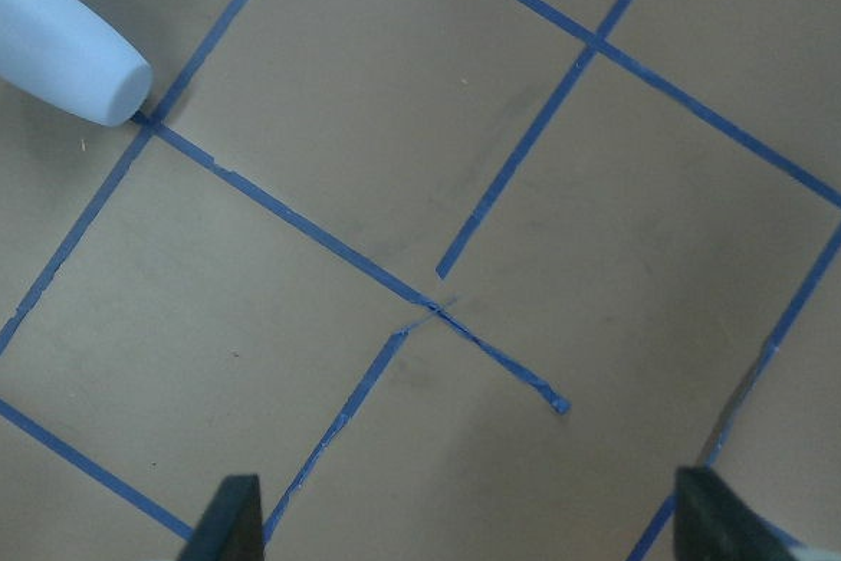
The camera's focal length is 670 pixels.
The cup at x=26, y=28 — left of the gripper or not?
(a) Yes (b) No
a
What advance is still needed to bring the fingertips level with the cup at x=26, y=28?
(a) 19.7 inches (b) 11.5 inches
b
